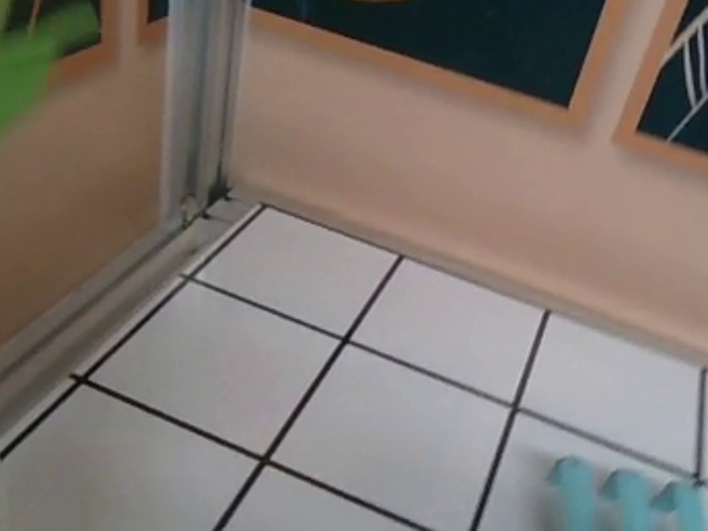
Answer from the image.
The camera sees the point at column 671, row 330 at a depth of 522 millimetres.
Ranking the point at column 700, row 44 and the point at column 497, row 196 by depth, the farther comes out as the point at column 497, row 196.
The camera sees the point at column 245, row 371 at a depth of 418 millimetres.
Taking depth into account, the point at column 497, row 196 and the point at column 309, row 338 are 168 millimetres apart.
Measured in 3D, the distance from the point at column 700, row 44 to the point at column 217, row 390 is 319 millimetres.
